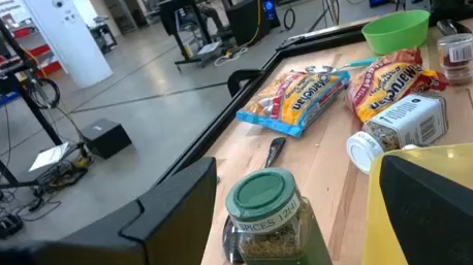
Give me the in-plane correction for aiming the gripper at the green-lidded jar located at (282, 247).
Answer: Left: 0.002 m / down: 0.091 m.
Lateral offset, tool tip to the spice jar located at (411, 124)?
Answer: Right: 0.129 m.
How far ahead of the fingertips, along the gripper's axis, is the packet located at (284, 107)?
Answer: 0.348 m.
Hey, is the hand aimed at the packet located at (284, 107) to within about 0.048 m? Yes or no?
Answer: No.
how far do I still have to push forward to be even with the green-lidded jar located at (282, 247)
Answer: 0.065 m.
